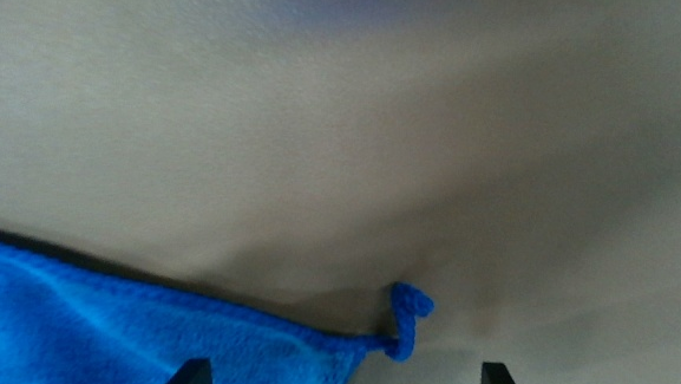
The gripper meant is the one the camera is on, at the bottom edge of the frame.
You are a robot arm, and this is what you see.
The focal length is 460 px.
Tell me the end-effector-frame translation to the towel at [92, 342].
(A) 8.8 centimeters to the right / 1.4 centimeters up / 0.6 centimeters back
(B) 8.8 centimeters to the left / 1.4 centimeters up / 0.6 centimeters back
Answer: B
